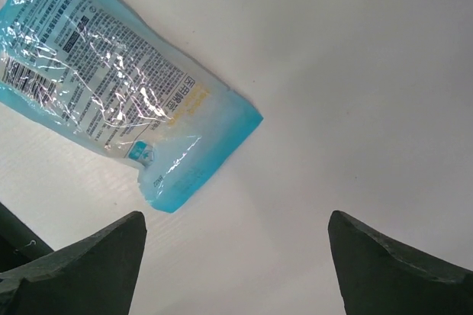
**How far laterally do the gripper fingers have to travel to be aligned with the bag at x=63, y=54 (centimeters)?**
That's 9.4 centimeters left.

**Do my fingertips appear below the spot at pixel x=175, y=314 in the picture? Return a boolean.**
False.

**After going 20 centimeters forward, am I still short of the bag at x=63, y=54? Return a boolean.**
False

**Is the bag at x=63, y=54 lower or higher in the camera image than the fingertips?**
In the camera image, the bag at x=63, y=54 appears higher than the fingertips.

